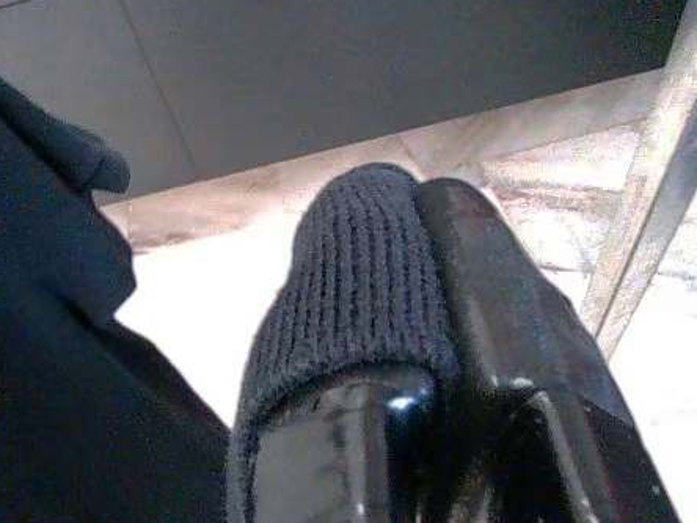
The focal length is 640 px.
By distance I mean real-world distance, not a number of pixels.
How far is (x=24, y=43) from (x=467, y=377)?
2.447 feet

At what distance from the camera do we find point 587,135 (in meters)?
1.061

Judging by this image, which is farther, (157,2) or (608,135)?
(608,135)

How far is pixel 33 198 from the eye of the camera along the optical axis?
1.108 ft

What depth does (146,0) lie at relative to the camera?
0.650 meters

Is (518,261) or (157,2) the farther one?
(157,2)

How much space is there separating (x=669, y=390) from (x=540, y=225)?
287 mm

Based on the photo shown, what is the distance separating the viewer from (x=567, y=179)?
100.9 centimetres

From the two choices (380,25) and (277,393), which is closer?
(277,393)

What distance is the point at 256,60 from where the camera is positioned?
731 mm

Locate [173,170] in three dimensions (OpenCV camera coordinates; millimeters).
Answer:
(-237, -123, 834)

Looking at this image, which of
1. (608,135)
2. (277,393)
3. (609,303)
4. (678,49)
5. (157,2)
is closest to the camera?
(277,393)

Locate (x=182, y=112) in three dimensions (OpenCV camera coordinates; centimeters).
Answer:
(-20.7, -18.6, 76.6)

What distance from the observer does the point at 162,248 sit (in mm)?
1066

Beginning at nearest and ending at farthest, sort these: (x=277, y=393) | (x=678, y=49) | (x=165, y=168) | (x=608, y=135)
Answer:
1. (x=277, y=393)
2. (x=678, y=49)
3. (x=165, y=168)
4. (x=608, y=135)

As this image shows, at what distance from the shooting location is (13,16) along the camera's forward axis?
63.7cm

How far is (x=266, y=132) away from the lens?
81.5cm

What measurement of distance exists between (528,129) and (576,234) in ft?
0.792

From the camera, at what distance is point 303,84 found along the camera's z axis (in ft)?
2.519

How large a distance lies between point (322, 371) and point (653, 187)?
0.771 feet

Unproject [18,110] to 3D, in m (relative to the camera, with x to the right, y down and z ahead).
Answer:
(-0.178, -0.081, 0.324)

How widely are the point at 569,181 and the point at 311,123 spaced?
17.36 inches

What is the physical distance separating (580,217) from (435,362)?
0.964 m
